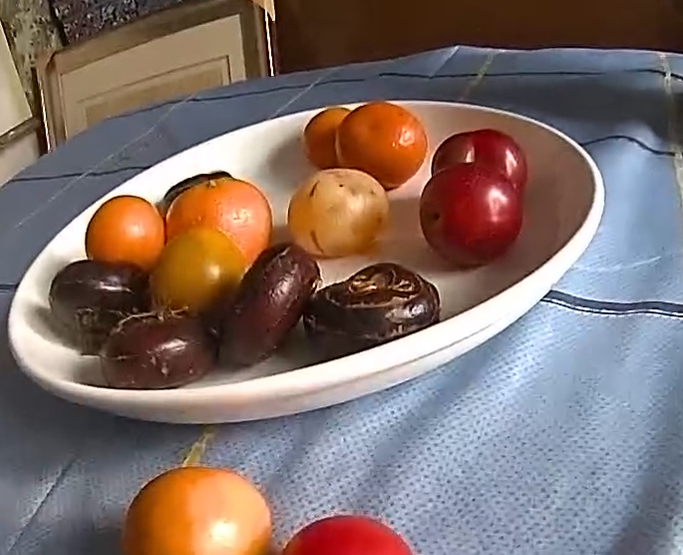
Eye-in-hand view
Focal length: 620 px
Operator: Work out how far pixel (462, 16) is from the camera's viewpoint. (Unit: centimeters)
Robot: 107.4 centimeters.
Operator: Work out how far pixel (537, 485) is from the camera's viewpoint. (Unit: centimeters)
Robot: 15.4 centimeters.
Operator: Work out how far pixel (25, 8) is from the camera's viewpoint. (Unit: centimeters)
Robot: 136.4 centimeters.
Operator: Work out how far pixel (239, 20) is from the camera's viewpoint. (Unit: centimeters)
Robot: 116.6 centimeters.
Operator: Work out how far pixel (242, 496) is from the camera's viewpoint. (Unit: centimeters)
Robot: 13.9 centimeters.
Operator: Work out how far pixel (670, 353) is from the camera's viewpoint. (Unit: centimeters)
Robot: 18.5 centimeters.
